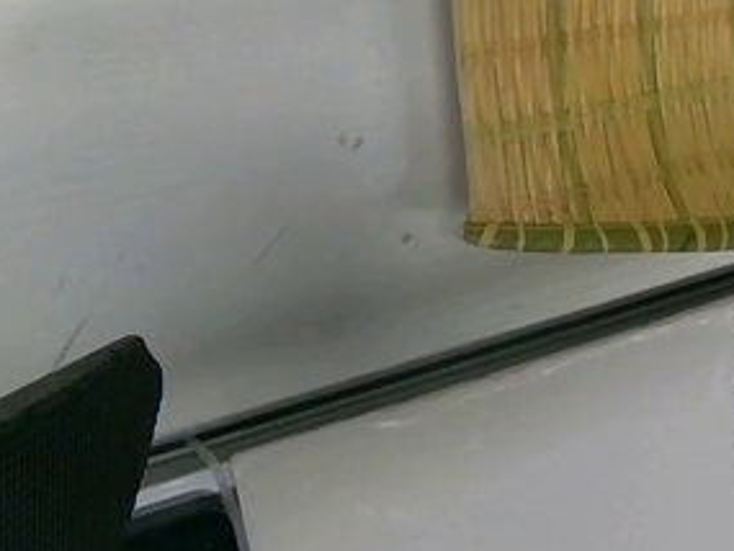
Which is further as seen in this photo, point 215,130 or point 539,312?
point 539,312

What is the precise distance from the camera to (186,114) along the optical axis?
1.045 ft

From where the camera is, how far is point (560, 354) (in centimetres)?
38.1

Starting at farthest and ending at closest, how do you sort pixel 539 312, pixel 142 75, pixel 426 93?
pixel 539 312, pixel 426 93, pixel 142 75

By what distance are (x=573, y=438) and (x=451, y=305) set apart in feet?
0.26

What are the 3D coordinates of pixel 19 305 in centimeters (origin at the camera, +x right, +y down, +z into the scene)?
(-10.4, 0.9, 31.8)

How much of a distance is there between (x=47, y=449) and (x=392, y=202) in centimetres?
24.0

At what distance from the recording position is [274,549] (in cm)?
36.3

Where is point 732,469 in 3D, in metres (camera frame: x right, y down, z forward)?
(0.158, 0.084, 0.425)

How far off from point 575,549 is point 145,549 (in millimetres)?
170

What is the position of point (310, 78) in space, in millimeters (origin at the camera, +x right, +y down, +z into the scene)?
(-18, -63, 328)

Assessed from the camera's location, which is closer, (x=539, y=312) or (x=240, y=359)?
(x=240, y=359)

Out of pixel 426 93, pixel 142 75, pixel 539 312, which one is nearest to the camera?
pixel 142 75

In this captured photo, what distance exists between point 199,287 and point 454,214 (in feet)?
0.30

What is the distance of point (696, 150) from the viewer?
36.5cm

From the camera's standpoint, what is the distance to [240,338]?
344 millimetres

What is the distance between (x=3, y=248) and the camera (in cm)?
31.3

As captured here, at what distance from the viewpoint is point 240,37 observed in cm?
31.7

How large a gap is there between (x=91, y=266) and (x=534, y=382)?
16.4 centimetres

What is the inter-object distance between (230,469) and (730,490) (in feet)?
0.72

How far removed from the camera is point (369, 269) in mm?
352

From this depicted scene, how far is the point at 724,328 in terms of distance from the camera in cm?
40.3

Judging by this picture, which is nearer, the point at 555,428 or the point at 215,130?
the point at 215,130
